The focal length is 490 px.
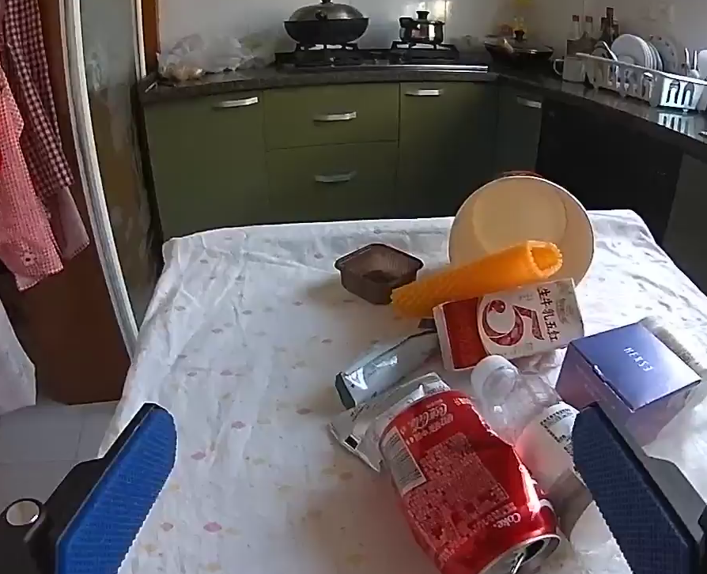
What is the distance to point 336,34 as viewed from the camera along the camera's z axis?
1.596m

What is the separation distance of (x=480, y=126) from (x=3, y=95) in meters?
1.528

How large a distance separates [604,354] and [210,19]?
196.4 cm

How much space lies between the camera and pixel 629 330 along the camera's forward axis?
1.086ft

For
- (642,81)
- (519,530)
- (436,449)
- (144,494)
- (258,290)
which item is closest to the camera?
(144,494)

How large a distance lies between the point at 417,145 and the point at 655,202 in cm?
88.4

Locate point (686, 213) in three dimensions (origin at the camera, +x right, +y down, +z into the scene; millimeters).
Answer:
(777, -168, 937)

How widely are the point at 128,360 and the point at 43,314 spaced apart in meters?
0.264

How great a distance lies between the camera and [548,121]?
1.403 m

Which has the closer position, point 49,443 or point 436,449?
point 436,449

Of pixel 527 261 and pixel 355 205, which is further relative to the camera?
pixel 355 205

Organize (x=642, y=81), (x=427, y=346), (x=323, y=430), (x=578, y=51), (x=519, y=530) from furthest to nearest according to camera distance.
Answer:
(x=578, y=51)
(x=642, y=81)
(x=427, y=346)
(x=323, y=430)
(x=519, y=530)

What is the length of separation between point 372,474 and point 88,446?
1.130 meters

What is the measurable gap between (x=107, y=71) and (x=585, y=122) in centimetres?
133.3

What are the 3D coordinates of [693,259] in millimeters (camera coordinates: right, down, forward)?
(792, -60, 936)

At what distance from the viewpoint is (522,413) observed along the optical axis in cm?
28.6

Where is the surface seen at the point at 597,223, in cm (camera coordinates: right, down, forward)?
(32.4, -8.4, 58.7)

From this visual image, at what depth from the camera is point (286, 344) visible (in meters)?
0.414

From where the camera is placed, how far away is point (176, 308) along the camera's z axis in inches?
17.90

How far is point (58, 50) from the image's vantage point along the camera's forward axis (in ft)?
2.572

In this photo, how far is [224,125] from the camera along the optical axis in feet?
4.904

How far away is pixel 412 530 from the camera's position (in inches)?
9.35

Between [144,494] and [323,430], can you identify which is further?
[323,430]
